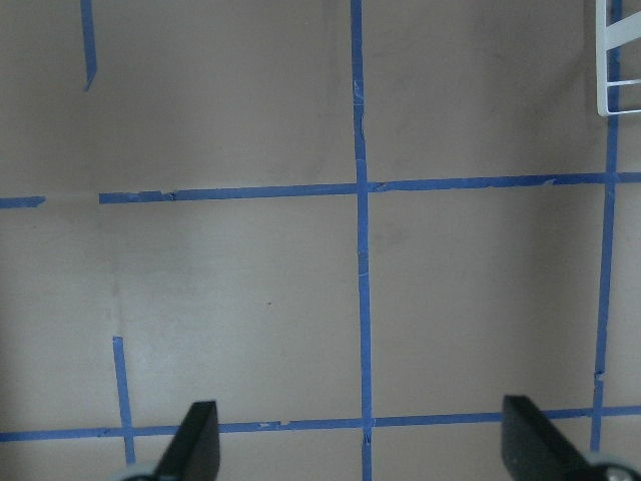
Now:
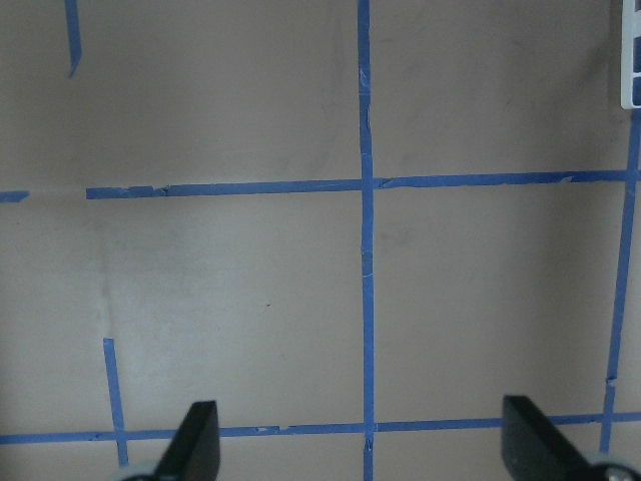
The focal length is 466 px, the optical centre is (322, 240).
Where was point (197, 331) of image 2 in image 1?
[202, 329]
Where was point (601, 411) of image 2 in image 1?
[591, 405]
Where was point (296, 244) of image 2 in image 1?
[296, 244]
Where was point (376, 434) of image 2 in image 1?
[373, 429]
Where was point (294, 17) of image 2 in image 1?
[293, 35]
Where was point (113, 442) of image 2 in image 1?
[121, 438]
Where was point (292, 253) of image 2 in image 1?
[292, 253]
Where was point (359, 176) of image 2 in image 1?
[354, 181]
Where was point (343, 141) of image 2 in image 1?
[338, 148]
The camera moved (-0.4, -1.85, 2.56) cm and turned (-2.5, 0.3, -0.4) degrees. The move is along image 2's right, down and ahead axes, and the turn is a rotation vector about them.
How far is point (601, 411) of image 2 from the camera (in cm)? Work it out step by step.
In image 1: (591, 405)
Lens distortion: small
With the camera's turn undone = (591, 405) rotated by (2.5, -0.3, 0.4) degrees = (583, 384)
Parallax in y = 384 − 411 = -27 px
Pixels from centre = 384 − 240 = 144 px
Depth = (focal length × move down − pixels from centre × move ahead) / parallax = (466 × (-1.85) − 144 × 2.56) / (-27) = (-862.1 − 368.64) / (-27) = -1230.74 / (-27) = 45.6 cm
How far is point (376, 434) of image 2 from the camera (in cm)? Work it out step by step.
In image 1: (373, 429)
Lens distortion: small
With the camera's turn undone = (373, 429) rotated by (2.5, -0.3, 0.4) degrees = (368, 406)
Parallax in y = 406 − 434 = -28 px
Pixels from centre = 406 − 240 = 166 px
Depth = (focal length × move down − pixels from centre × move ahead) / parallax = (466 × (-1.85) − 166 × 2.56) / (-28) = (-862.1 − 424.96) / (-28) = -1287.06 / (-28) = 46.0 cm
